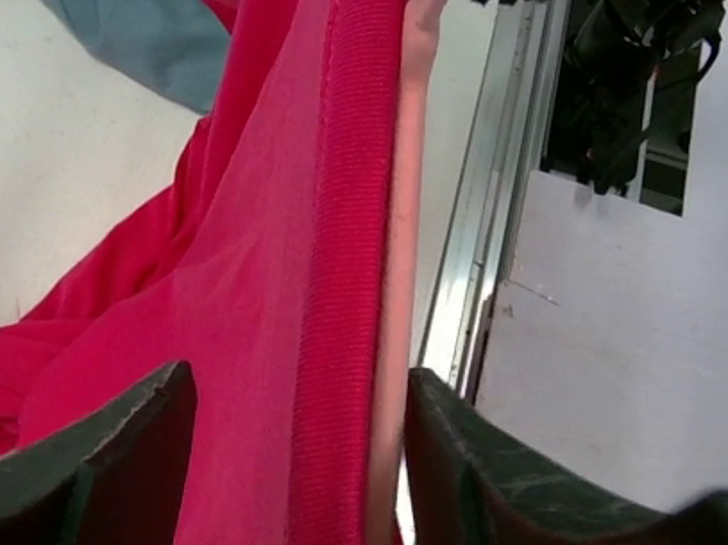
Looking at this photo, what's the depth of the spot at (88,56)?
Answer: Roughly 50.3 centimetres from the viewpoint.
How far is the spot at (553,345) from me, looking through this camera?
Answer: 48.7 centimetres.
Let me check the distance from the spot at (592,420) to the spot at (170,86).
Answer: That's roughly 37.3 centimetres.
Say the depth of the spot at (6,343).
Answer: Roughly 39.8 centimetres from the viewpoint.
